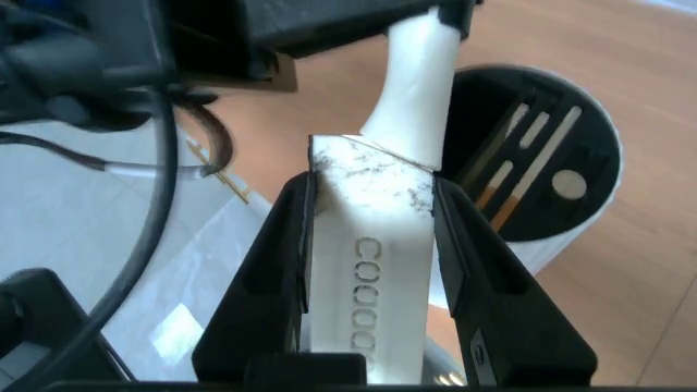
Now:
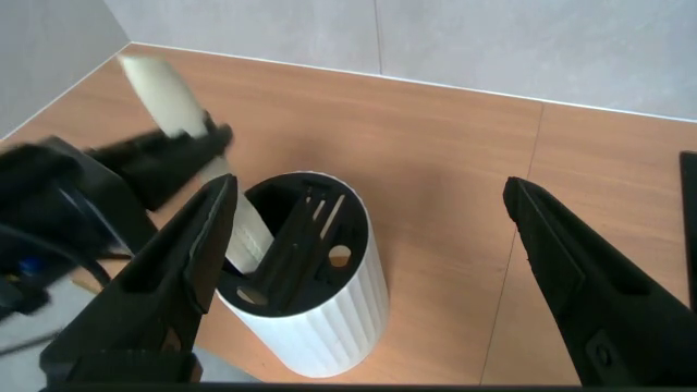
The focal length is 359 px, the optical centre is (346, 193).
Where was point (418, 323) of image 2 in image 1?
[566, 283]
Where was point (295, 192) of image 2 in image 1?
[509, 91]
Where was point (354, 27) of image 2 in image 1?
out of view
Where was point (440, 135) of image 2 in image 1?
[634, 69]
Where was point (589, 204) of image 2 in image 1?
out of view
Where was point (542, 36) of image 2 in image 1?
out of view
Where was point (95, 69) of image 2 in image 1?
out of view
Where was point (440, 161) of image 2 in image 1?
[628, 102]
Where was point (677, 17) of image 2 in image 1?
out of view
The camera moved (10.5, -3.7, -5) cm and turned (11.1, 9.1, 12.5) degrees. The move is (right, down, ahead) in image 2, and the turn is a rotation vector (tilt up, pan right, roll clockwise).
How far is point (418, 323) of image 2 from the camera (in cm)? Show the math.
Match in image 1: (566, 283)
Lens distortion: small
Without the rotation = (566, 283) rotated by (-11.1, -9.1, -12.5) degrees = (524, 306)
Shift in x = 524 - 418 = 106 px
Pixels from centre = 524 - 346 = 178 px
Depth = (focal length * move right - pixels from centre * move ahead) / shift = (359 * 10.5 - 178 * (-5)) / 106 = (3769.5 - (-890)) / 106 = 4659.5 / 106 = 44.0 cm
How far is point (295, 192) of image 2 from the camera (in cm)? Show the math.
Match in image 1: (509, 91)
Lens distortion: small
Without the rotation = (509, 91) rotated by (-11.1, -9.1, -12.5) degrees = (424, 142)
Shift in x = 424 - 295 = 129 px
Pixels from centre = 424 - 346 = 78 px
Depth = (focal length * move right - pixels from centre * move ahead) / shift = (359 * 10.5 - 78 * (-5)) / 129 = (3769.5 - (-390)) / 129 = 4159.5 / 129 = 32.2 cm
